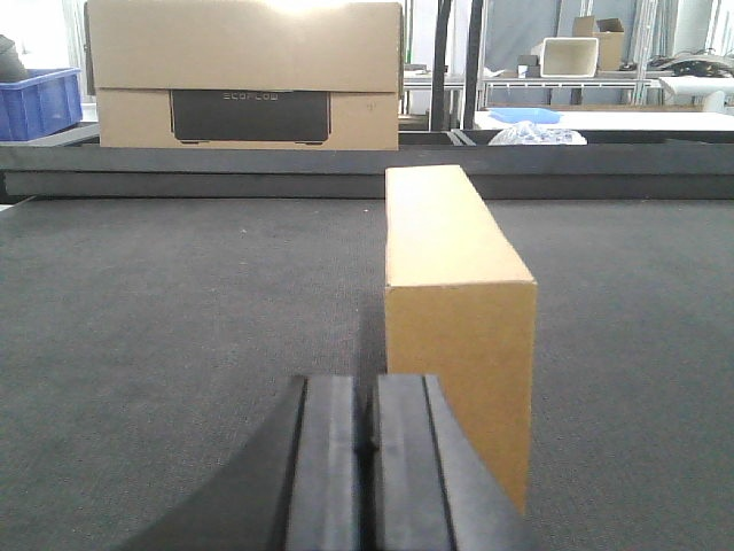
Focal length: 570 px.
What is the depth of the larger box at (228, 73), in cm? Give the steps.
Real size ≈ 47.9 cm
Endpoints: (94, 72), (400, 76)
Size in pixels = sqrt((400 - 94)^2 + (76 - 72)^2) = 306 px
Distance from the camera = focal length * real size / size in pixels = 570 * 47.9 / 306 = 89.2 cm
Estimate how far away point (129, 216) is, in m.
0.826
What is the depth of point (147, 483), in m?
0.321
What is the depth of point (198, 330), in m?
0.494
